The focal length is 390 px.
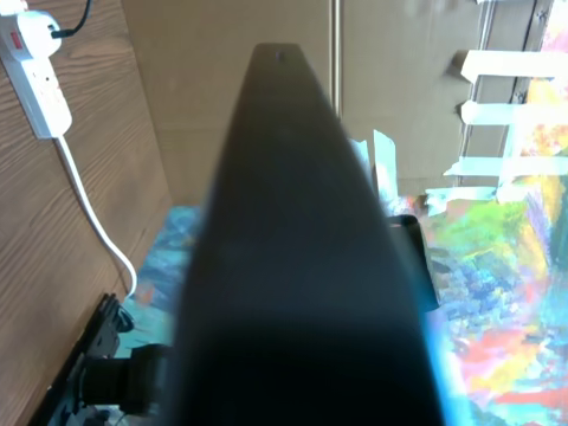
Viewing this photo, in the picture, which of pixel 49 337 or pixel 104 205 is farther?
pixel 104 205

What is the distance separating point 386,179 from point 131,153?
607mm

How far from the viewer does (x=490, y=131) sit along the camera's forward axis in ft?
2.997

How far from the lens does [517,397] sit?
4.899 feet

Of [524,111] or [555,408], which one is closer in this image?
[524,111]

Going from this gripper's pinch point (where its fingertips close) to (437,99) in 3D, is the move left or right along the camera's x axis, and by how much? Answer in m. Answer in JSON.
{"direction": "right", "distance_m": 0.349}

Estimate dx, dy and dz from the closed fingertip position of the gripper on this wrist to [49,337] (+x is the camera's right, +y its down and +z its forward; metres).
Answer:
(-0.315, 0.135, 0.413)

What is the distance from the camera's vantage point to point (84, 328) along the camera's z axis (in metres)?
0.589

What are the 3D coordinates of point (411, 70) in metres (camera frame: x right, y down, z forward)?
(0.276, -0.311, 0.840)

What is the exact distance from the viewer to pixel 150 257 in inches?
43.91

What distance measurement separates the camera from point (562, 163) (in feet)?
3.148

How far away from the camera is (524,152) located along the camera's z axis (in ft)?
3.090

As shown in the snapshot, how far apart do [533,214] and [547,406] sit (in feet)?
3.190

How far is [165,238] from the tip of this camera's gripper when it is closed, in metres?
1.052

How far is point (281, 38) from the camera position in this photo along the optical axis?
2.655 feet

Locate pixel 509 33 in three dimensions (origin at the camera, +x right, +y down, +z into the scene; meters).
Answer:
(0.469, -0.373, 0.803)

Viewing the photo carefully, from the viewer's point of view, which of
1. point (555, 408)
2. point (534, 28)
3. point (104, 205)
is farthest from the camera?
point (555, 408)

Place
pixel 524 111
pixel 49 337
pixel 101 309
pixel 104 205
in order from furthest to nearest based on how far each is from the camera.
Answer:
pixel 524 111, pixel 104 205, pixel 101 309, pixel 49 337

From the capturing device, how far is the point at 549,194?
1.006 metres

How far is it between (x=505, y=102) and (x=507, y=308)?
27.47 inches

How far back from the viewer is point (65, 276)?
553 millimetres

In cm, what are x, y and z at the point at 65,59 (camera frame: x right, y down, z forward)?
(-33.4, -23.4, 57.7)

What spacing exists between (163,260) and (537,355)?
4.345ft

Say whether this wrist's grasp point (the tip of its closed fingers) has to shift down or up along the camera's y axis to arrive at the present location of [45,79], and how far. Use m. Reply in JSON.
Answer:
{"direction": "up", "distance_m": 0.207}

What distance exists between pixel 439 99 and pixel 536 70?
20.8 cm

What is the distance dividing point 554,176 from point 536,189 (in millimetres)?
49

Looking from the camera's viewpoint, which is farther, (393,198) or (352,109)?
(393,198)
